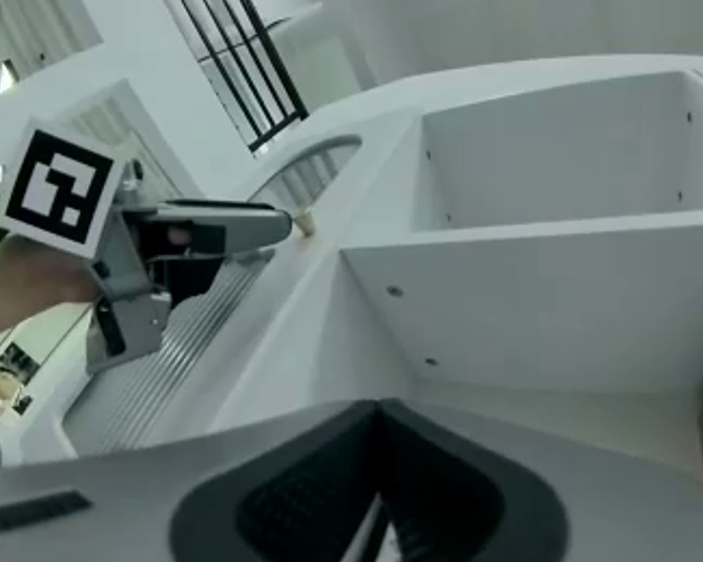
Please estimate how far the surface at [117, 18] lies from the surface at [507, 329]. (in centimeters) Use a full sentence.
Going straight from the surface at [117, 18] to the surface at [507, 329] covers 202.7 cm.

Tell me how far into the scene the surface at [485, 119] sits, measured from the camera. (in centimeters) Use a full sentence.
Along the camera's viewing axis, the surface at [485, 119] is 43.0 cm out.

Pick the nearer of the surface at [507, 329] and the surface at [375, 186]. Use a full sentence.
Between the surface at [507, 329] and the surface at [375, 186], the one that comes first in depth is the surface at [507, 329].

Work out how far the surface at [193, 174] is from the camera's viewpoint. (in centimeters) Use a full sentence.
Measured from the camera, the surface at [193, 174] is 159.1 cm away.

